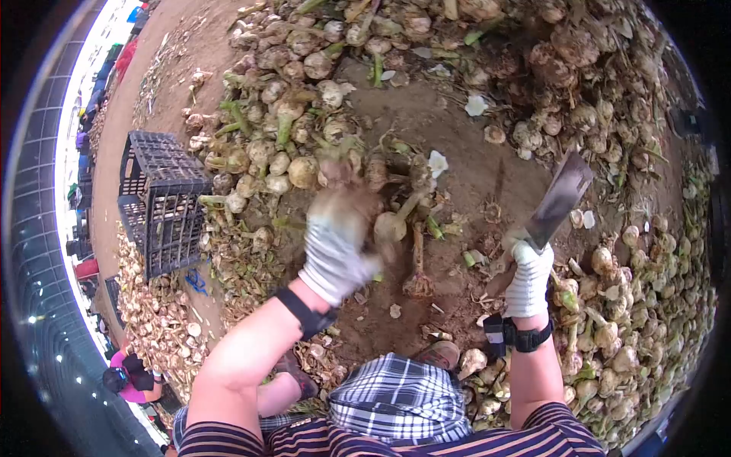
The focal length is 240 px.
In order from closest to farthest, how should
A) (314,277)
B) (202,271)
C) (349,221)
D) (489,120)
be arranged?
(349,221) → (314,277) → (489,120) → (202,271)

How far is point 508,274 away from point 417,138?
0.901 ft

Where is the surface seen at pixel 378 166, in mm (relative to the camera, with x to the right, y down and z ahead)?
(16, -112, 372)

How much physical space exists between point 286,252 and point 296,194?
133 mm

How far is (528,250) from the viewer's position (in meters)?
0.237

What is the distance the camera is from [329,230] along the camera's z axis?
10.85 inches

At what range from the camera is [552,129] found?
0.290 meters

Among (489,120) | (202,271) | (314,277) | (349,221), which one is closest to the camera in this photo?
(349,221)

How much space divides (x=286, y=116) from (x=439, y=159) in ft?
0.917

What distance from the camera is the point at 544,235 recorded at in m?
0.230

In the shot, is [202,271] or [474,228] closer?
[474,228]

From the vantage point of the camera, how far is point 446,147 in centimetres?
37.5

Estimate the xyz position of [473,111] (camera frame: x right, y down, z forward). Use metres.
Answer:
(0.180, -0.211, 0.334)

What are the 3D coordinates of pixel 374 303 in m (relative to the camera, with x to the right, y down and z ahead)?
(0.014, 0.139, 0.466)

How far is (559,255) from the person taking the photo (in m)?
0.335

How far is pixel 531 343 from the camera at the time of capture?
0.233 m

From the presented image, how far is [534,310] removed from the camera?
233 millimetres

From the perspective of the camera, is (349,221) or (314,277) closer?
(349,221)

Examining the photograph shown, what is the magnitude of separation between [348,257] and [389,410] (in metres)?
0.174

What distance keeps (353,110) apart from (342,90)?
0.049 m

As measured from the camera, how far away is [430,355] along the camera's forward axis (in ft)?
1.384

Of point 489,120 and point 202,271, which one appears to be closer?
point 489,120

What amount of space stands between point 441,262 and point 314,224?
0.244 m
